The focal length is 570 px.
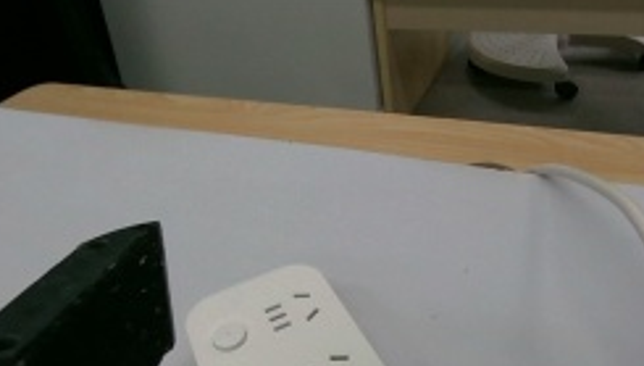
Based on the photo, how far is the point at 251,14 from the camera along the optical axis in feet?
5.011

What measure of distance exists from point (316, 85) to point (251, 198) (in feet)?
3.971

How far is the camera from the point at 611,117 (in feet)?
5.076

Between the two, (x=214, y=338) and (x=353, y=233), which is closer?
(x=214, y=338)

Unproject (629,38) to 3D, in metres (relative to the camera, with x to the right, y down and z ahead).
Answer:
(0.963, -0.453, 1.743)

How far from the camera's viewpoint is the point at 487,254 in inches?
12.07

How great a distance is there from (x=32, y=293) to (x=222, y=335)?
0.176m

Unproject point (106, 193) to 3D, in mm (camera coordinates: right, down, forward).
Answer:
(-155, 8, 426)

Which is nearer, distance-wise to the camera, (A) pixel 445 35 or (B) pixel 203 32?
(B) pixel 203 32

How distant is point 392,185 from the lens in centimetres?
37.5

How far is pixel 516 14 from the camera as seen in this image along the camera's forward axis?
1346mm

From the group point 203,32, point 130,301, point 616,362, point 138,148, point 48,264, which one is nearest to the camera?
point 130,301

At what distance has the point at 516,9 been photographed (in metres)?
1.338

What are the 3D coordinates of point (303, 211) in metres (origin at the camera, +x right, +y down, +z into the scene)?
(-0.011, 0.019, 0.368)

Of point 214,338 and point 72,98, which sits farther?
point 72,98

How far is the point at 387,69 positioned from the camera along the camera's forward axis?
4.941 ft

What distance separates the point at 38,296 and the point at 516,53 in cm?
181.7

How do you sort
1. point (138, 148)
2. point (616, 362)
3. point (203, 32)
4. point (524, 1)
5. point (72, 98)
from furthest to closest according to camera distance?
point (203, 32) > point (524, 1) > point (72, 98) > point (138, 148) > point (616, 362)

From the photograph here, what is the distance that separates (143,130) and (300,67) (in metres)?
1.088

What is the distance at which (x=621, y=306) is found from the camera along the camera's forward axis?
0.261 meters

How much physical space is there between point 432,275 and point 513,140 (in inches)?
7.24

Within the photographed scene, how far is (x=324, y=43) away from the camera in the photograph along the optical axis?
1.504 meters

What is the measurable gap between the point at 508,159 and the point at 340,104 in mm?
1179
